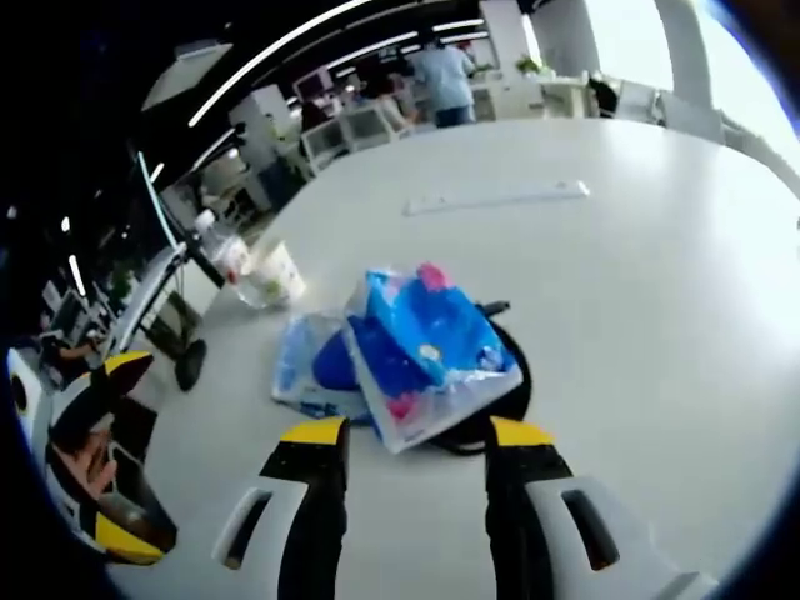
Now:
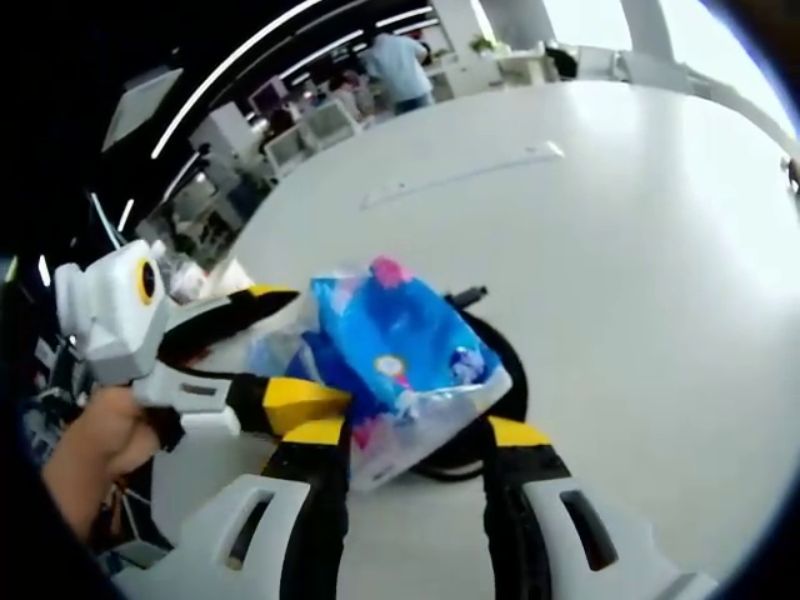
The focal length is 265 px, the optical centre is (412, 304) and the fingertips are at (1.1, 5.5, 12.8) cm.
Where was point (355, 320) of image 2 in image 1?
[401, 312]
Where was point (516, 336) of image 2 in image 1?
[529, 346]
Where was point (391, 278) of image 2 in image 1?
[435, 283]
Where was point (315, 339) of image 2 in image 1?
[359, 323]
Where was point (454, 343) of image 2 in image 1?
[482, 342]
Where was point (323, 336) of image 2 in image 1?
[369, 321]
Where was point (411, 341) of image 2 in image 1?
[448, 337]
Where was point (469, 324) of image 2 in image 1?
[494, 330]
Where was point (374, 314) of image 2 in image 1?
[417, 310]
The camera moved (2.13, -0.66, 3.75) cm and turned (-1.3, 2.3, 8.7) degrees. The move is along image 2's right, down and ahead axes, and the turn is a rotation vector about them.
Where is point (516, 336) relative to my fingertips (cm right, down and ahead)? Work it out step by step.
Match in image 1: (529, 346)
Lens distortion: small
Without the rotation = (529, 346) rotated by (1.3, -2.3, -8.7) degrees = (521, 322)
Disparity in y = 322 - 336 = -14 px
Pixels from centre = 322 - 304 = 18 px
Depth = (focal length * move down - pixels from centre * move ahead) / disparity = (265 * (-0.66) - 18 * 3.75) / (-14) = (-174.9 - 67.5) / (-14) = -242.4 / (-14) = 17.3 cm
Right of the camera: about 7.3 cm
Down from the camera: about 2.2 cm
Offset = (right, down, depth) - fingertips = (7.3, 2.2, 17.3) - (1.1, 5.5, 12.8) = (6.2, -3.3, 4.5) cm
Between the fingers? no
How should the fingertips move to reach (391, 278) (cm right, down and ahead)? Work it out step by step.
Match in image 1: (435, 283)
Lens distortion: small
Without the rotation = (435, 283) rotated by (1.3, -2.3, -8.7) degrees = (421, 275)
Disparity in x = 421 - 391 = 30 px
Pixels from centre = 421 - 412 = 9 px
Depth = (focal length * move right - pixels from centre * move ahead) / disparity = (265 * 2.13 - 9 * 3.75) / 30 = (564.45 - 33.75) / 30 = 530.7 / 30 = 17.7 cm
Right of the camera = (x - centre x) * depth / focal length = (391 - 412) * 17.7 / 265 = -1.4 cm
Down from the camera = (y - centre y) * depth / focal length = (278 - 304) * 17.7 / 265 = -1.7 cm
Offset = (right, down, depth) - fingertips = (-1.4, -1.7, 17.7) - (1.1, 5.5, 12.8) = (-2.5, -7.2, 4.9) cm
Between the fingers? no
